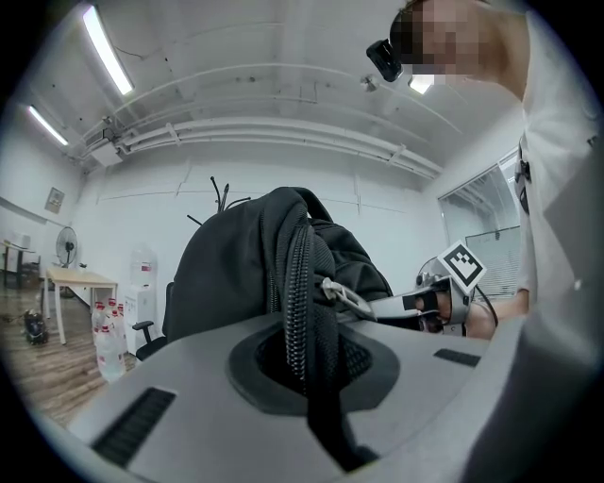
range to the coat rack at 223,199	2.6 ft
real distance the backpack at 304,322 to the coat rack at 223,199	3.0 ft
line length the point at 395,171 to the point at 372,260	5.7 ft
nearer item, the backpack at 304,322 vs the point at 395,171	the backpack at 304,322
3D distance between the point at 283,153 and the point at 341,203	3.6 ft
